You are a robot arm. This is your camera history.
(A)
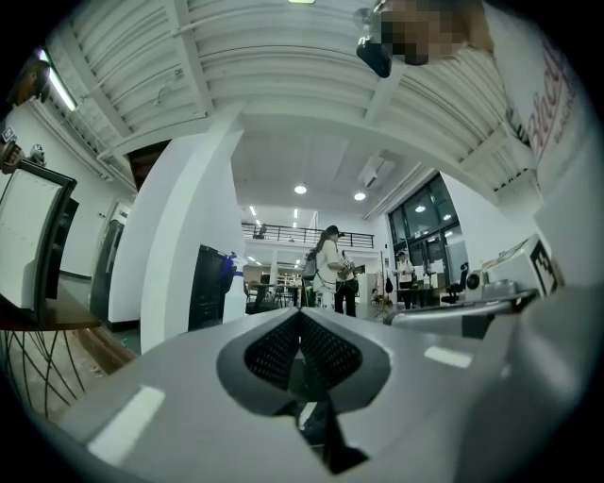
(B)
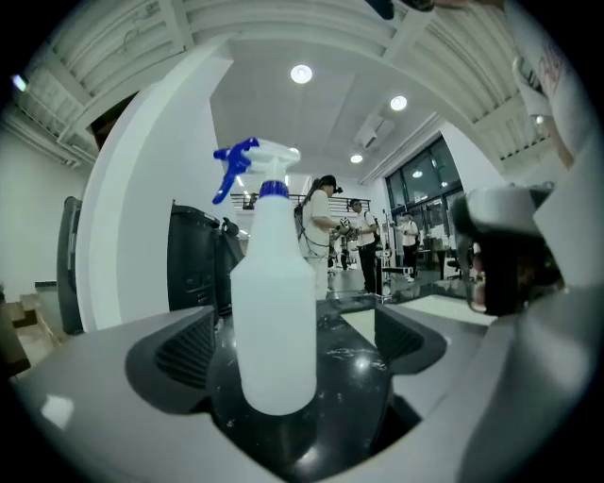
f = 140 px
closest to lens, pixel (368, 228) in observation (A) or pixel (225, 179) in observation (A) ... pixel (225, 179) in observation (A)
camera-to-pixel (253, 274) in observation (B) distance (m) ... 0.10
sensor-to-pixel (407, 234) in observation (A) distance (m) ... 5.02
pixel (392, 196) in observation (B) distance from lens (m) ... 5.54
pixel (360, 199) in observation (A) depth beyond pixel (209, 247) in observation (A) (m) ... 4.86
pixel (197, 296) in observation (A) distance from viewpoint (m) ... 1.01
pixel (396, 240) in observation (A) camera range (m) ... 5.66
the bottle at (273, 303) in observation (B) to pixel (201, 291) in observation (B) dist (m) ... 1.04
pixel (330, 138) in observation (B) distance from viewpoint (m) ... 4.47
